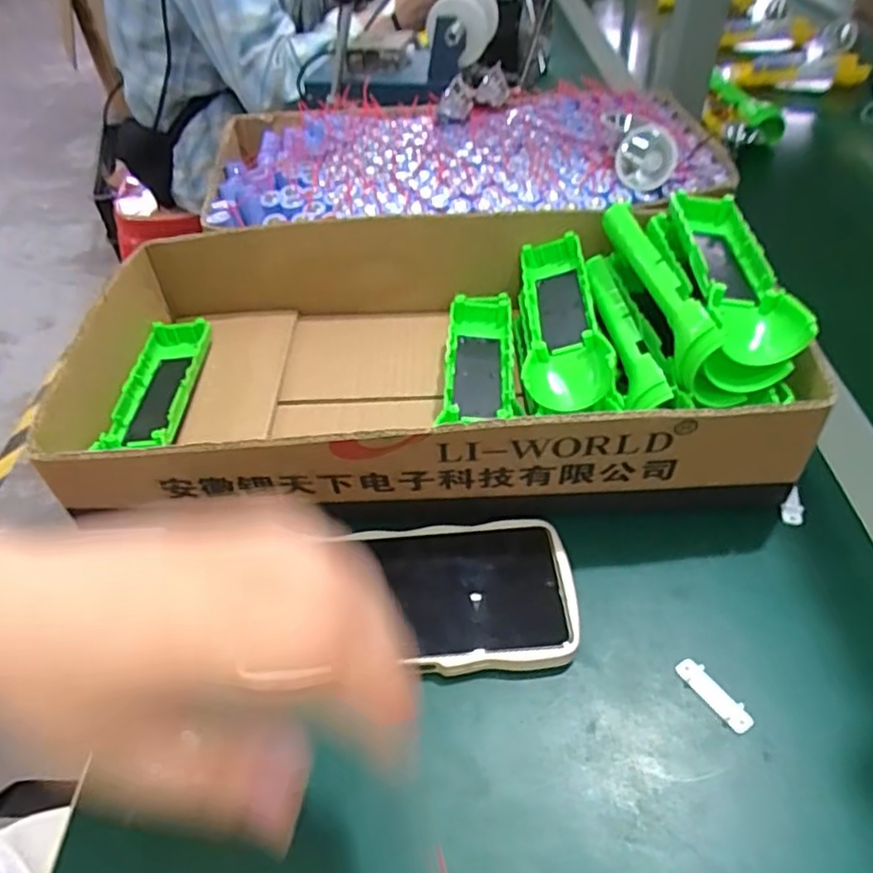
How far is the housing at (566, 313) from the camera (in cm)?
43.0
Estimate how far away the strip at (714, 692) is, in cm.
30.6
